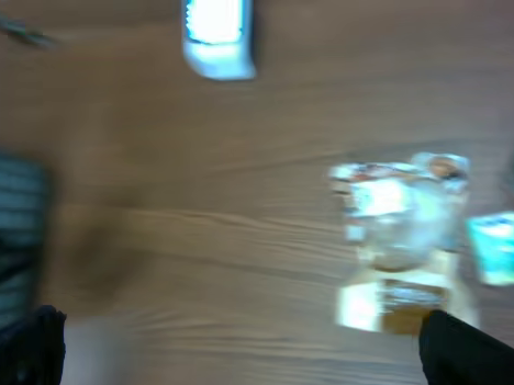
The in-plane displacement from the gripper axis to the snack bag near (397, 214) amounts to 16.7 centimetres to the right and 11.8 centimetres down.
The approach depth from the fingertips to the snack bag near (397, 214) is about 29.4 centimetres.
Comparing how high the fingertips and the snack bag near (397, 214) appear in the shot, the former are lower.
